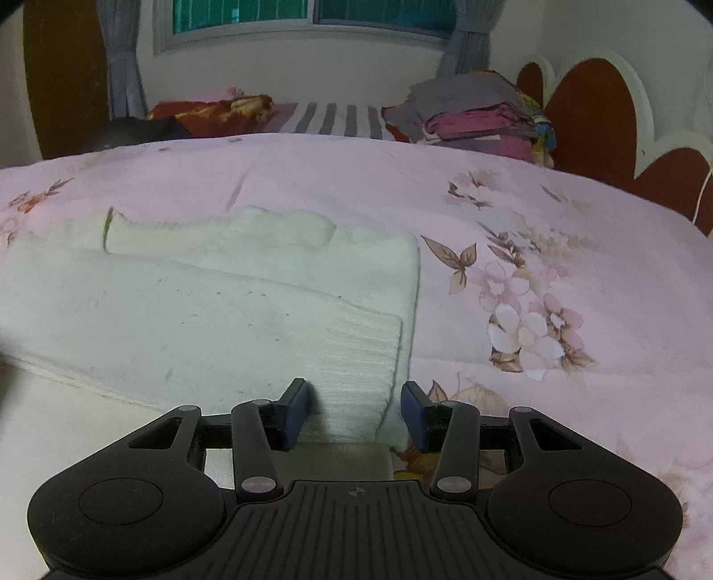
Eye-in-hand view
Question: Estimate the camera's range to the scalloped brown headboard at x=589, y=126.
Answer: It's roughly 35.0 inches from the lens.

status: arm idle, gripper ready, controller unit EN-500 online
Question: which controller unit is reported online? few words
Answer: EN-500

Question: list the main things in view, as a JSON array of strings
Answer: ["gripper", "folded garment", "floral sheet", "pile of folded cloth", "headboard", "window", "curtains"]

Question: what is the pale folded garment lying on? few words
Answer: a pink floral sheet

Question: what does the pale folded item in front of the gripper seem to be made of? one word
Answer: fabric

